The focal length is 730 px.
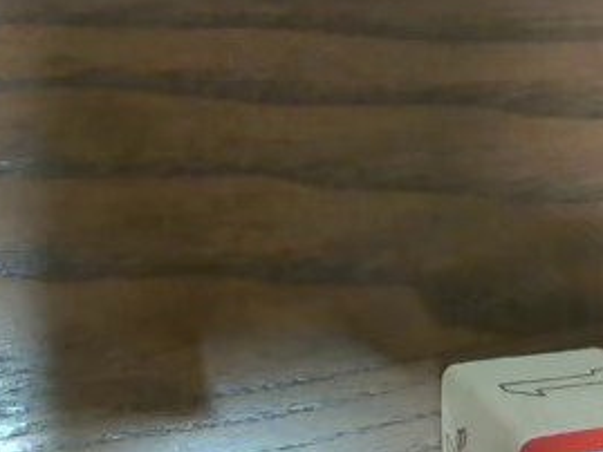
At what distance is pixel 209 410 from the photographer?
11.2 centimetres

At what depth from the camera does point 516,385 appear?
0.345 ft

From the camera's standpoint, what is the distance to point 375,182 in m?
0.11

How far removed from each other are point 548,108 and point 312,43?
0.04 m

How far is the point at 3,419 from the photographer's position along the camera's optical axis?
0.11 m

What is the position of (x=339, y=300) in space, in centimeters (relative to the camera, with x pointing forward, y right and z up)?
(11.3, 0.6, -1.2)

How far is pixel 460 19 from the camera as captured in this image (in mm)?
110

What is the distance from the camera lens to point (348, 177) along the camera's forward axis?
111mm

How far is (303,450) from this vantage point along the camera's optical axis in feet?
0.38

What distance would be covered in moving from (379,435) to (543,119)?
0.06 metres

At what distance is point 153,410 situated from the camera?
0.363 ft

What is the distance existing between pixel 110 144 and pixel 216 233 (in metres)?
0.02

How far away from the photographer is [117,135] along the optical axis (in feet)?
0.35

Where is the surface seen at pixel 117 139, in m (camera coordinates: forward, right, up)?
(0.105, -0.026, 0.012)

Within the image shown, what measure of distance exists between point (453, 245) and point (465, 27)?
3.3 centimetres

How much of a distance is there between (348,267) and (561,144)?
3.9 cm

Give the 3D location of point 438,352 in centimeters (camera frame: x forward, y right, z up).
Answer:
(11.6, 2.2, -2.1)
